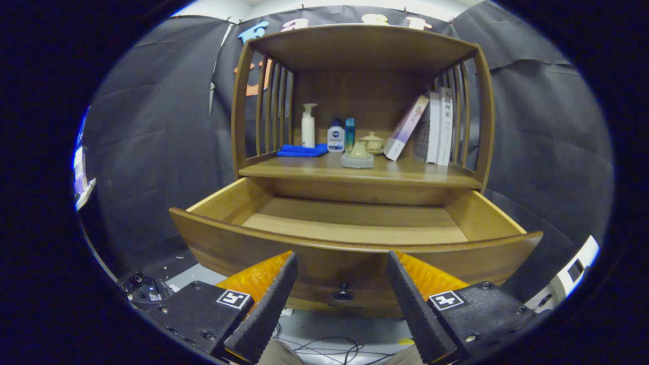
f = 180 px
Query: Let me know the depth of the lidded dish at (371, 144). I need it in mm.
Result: 568 mm
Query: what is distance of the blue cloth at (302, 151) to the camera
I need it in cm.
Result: 55.3 cm
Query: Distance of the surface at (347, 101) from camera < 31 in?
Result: yes
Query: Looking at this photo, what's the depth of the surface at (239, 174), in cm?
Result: 38.6 cm
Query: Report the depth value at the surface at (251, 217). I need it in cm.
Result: 40.6 cm
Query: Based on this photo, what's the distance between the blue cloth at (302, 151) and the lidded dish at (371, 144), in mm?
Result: 222 mm
